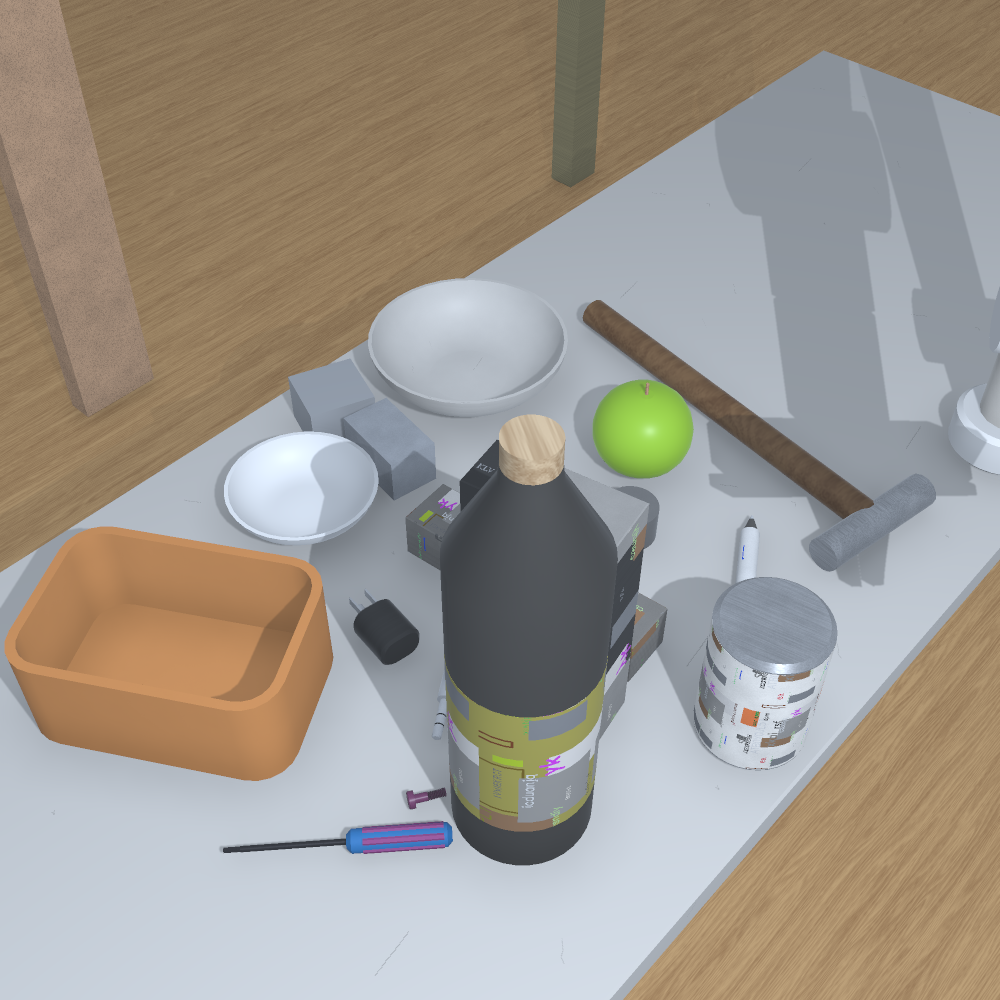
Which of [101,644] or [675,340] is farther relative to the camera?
[675,340]

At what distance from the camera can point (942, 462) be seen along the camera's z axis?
1.007 m

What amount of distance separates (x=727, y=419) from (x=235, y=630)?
1.372 feet

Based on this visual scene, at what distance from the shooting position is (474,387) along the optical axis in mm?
1063

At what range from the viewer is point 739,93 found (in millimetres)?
3183

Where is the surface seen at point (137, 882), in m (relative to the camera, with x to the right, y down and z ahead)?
(-0.216, 0.228, 0.755)

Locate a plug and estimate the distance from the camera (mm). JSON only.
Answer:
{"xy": [385, 630], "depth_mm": 855}

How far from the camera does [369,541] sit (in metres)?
0.946

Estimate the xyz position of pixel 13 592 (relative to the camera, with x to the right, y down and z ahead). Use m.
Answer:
(-0.349, 0.066, 0.911)

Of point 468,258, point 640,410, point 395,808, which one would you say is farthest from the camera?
point 468,258

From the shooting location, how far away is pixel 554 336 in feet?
3.504

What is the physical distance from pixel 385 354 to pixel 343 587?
237mm

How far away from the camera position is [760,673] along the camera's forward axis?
73.5 cm

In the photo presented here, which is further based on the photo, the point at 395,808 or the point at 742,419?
the point at 742,419

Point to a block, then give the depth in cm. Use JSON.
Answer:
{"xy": [328, 397], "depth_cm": 99.6}

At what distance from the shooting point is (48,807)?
2.591 ft

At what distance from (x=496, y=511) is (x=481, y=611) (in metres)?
0.050

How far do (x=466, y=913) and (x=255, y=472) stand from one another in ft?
1.280

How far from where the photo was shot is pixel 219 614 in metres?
0.886
